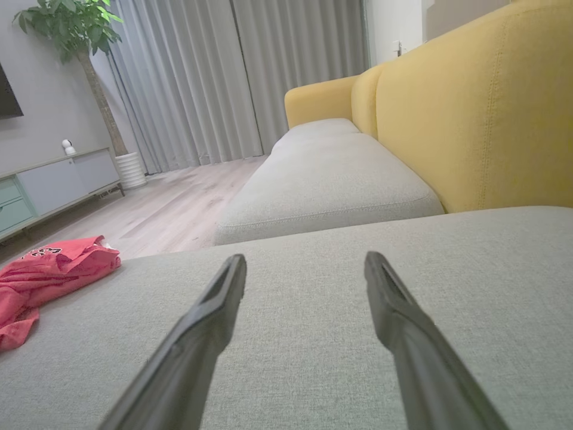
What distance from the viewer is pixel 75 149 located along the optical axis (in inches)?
121.02

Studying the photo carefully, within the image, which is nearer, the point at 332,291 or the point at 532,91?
the point at 332,291

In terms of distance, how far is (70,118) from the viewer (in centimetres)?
307.2

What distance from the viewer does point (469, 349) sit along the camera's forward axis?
0.691ft

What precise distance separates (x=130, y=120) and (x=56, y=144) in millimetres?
1198

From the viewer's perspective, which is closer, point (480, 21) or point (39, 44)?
point (480, 21)

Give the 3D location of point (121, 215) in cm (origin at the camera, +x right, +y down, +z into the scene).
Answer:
(-131.2, 1.0, 240.2)

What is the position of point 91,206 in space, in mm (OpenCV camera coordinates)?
(-1926, -82, 2991)

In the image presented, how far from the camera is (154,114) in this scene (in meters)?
3.92

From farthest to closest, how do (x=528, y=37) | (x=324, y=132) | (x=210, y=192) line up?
(x=210, y=192)
(x=324, y=132)
(x=528, y=37)

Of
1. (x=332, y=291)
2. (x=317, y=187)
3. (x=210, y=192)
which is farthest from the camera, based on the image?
(x=210, y=192)

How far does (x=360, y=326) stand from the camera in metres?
0.25

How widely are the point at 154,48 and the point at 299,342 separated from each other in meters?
4.24

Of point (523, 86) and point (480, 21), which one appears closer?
point (523, 86)

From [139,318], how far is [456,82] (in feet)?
2.27

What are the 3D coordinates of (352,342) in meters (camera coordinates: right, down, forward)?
(0.056, 0.108, 0.238)

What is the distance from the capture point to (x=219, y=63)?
143.18 inches

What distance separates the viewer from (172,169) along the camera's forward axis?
164.84 inches

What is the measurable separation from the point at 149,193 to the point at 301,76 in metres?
2.19

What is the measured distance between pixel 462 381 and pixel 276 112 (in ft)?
12.97

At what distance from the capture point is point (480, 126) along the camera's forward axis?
535mm

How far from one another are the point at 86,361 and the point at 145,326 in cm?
5.9

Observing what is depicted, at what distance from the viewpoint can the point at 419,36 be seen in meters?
1.68
